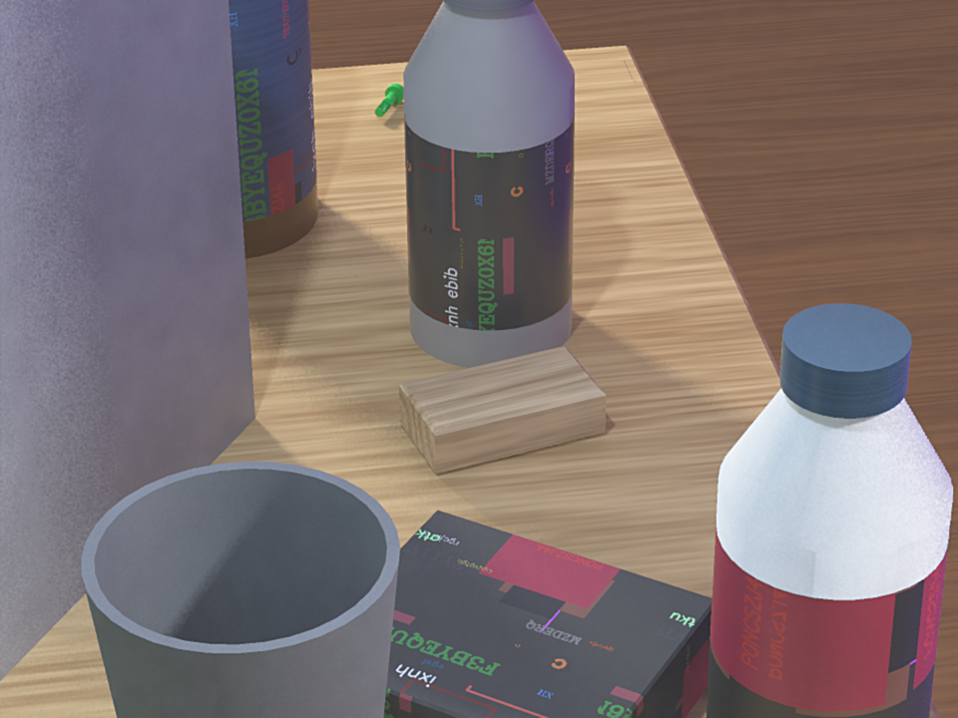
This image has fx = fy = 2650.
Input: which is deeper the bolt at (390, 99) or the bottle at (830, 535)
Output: The bolt
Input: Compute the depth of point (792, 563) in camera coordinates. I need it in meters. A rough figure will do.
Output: 0.62 m
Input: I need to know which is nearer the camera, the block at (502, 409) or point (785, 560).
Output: Point (785, 560)
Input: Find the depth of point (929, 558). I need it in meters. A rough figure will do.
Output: 0.63 m
